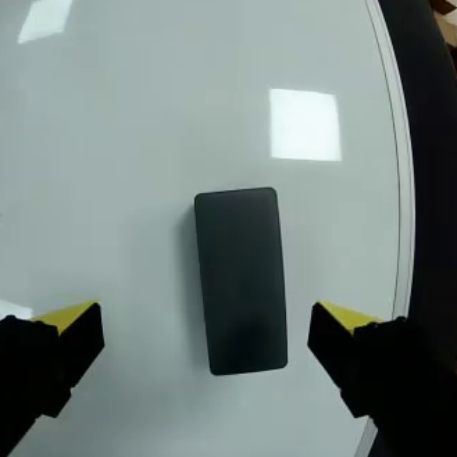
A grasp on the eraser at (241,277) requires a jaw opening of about 4.5 centimetres.
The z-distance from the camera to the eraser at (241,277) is 15.2 centimetres.
